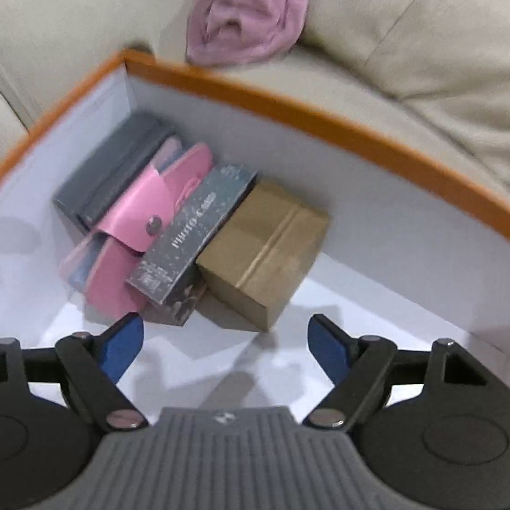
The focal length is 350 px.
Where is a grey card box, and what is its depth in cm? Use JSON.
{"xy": [165, 267], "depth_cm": 16.7}
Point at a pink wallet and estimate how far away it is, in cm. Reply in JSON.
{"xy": [98, 267], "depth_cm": 15.9}
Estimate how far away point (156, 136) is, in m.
0.183
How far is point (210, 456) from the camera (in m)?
0.047
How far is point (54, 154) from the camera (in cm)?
16.4
